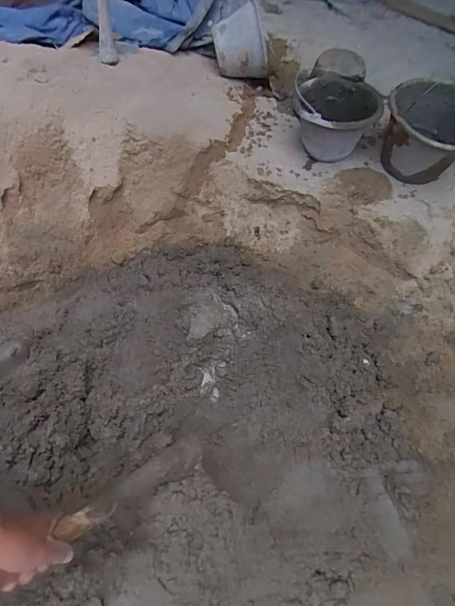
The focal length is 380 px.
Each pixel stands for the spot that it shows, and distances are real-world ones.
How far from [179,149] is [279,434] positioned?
0.851 m

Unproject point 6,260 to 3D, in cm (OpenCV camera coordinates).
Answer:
(-64.8, -12.4, 110.6)

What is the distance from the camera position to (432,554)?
83.7 cm

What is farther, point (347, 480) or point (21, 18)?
point (21, 18)

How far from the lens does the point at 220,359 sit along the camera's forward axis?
3.033ft

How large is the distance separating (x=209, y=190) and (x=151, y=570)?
3.283 ft

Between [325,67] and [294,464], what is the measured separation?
1.160 metres

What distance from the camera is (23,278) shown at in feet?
3.722

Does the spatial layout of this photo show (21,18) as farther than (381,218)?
Yes

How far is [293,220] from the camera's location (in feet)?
4.006

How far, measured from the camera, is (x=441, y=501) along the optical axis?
0.886 metres

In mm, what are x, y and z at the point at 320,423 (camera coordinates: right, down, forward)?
(210, 272, 854)

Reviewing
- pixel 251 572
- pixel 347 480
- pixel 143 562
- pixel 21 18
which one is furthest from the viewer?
pixel 21 18

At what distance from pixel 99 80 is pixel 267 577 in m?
1.344

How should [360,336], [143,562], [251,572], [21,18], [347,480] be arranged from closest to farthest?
[143,562], [251,572], [347,480], [360,336], [21,18]

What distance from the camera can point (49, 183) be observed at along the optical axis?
1.123 meters

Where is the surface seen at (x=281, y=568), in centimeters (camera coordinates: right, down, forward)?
(10.7, 52.8, 75.1)

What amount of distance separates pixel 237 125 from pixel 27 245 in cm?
76.4

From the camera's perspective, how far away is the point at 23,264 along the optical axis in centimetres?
113.1

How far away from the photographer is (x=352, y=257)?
120.7 cm

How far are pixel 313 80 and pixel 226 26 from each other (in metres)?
0.360

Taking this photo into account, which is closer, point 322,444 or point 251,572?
point 251,572

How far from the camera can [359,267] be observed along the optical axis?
3.922 feet
